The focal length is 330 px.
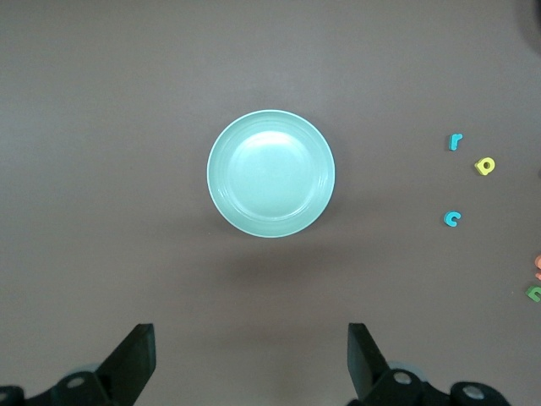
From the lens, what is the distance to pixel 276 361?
0.589 metres

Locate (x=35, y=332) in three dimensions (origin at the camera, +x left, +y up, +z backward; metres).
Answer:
(0.429, -0.227, -0.586)

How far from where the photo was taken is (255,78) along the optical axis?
1.648ft

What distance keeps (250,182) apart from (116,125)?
23.2 centimetres

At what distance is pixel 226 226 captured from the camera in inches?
21.46

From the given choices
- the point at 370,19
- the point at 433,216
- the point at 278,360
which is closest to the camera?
the point at 370,19

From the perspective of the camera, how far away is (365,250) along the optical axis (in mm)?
549

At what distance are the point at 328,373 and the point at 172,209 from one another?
404 millimetres

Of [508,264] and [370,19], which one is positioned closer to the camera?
[370,19]

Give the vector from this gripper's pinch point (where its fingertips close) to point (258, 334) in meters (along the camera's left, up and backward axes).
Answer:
(0.016, -0.164, -0.416)

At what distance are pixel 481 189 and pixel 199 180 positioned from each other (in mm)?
458

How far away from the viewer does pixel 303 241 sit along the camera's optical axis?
21.58 inches

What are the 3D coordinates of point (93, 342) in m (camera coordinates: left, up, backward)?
(0.325, -0.245, -0.588)

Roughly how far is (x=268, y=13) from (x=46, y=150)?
1.352ft

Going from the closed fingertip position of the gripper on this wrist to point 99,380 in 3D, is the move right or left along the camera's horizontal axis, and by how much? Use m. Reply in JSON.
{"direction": "left", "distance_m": 0.047}

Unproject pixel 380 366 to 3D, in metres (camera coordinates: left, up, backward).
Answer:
(-0.038, -0.056, -0.114)

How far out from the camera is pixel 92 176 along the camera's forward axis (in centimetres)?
53.3

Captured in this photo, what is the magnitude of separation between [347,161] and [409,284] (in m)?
0.238

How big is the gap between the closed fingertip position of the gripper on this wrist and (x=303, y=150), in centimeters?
38.3

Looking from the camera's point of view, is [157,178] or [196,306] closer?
[157,178]

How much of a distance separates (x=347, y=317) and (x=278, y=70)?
16.79 inches

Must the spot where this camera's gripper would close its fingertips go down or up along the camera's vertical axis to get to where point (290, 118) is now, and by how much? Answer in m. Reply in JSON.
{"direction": "up", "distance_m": 0.194}

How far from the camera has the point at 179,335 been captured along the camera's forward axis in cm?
58.2

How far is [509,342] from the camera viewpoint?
0.577 m

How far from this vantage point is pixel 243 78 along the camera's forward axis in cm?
50.3

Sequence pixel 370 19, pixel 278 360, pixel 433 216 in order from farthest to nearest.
pixel 278 360 > pixel 433 216 > pixel 370 19

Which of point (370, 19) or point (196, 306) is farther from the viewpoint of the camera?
point (196, 306)
